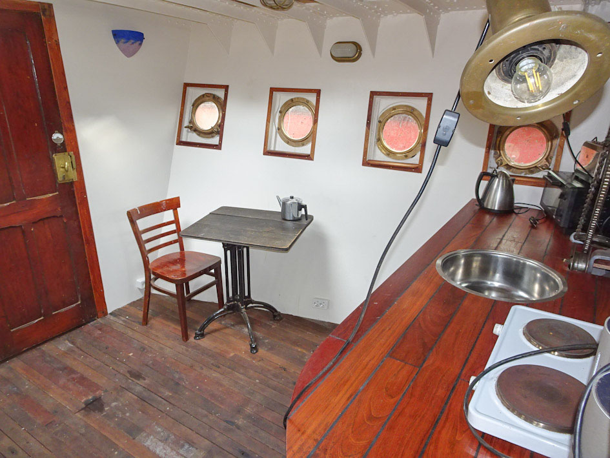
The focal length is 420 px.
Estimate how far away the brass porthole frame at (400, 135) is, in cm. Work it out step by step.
Opposite edges: (400, 104), (400, 160)
Physical size: about 33.6 cm
Apparent size = 160 - 104 = 56 px
Distance = focal length * physical size / apparent size = 420 * 33.6 / 56 = 252.0 cm
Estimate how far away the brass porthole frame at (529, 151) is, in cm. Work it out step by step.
Opposite edges: (493, 147), (555, 147)
Physical size: about 34.1 cm
Apparent size = 555 - 493 = 62 px
Distance = focal length * physical size / apparent size = 420 * 34.1 / 62 = 231.0 cm
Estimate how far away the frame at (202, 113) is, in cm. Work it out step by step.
Opposite edges: (213, 93), (199, 137)
Physical size: about 32.8 cm
Apparent size = sqrt((213 - 199)^2 + (137 - 93)^2) = 46 px
Distance = focal length * physical size / apparent size = 420 * 32.8 / 46 = 299.5 cm
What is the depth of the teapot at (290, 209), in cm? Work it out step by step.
Opposite edges: (276, 195), (307, 219)
Physical size: about 23.9 cm
Apparent size = sqrt((307 - 276)^2 + (219 - 195)^2) = 39 px
Distance = focal length * physical size / apparent size = 420 * 23.9 / 39 = 257.4 cm
